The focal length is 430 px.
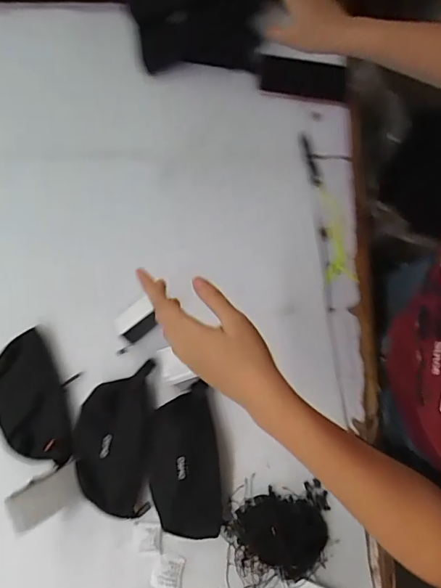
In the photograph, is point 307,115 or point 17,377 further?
point 307,115

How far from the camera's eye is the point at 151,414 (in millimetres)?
617

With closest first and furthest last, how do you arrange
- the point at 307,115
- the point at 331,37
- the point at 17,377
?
the point at 331,37 → the point at 17,377 → the point at 307,115

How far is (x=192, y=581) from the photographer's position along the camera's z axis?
57.6cm

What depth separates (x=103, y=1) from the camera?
0.826m

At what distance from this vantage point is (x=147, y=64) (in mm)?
740

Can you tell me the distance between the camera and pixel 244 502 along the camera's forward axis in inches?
23.59

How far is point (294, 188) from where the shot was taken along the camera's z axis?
30.64 inches

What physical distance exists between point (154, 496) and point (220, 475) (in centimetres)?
9.7

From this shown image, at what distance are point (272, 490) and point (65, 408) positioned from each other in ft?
1.059

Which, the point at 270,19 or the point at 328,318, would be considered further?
the point at 270,19

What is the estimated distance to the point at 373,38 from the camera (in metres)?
0.536

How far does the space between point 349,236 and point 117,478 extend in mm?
514

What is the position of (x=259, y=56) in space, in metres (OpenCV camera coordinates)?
(0.071, -0.430, 0.777)

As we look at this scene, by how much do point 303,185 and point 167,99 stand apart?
0.991 ft

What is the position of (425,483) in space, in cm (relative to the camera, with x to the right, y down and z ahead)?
(18.1, 16.7, 37.8)

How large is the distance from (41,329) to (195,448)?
294mm

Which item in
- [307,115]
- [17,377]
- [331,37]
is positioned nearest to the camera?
[331,37]

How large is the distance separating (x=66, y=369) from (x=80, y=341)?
0.047 metres

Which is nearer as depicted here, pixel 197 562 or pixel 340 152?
pixel 197 562

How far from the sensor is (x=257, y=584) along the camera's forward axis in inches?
22.48

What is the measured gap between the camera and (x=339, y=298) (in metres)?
0.681

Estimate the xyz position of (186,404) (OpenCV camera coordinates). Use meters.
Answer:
(-0.051, 0.163, 0.632)
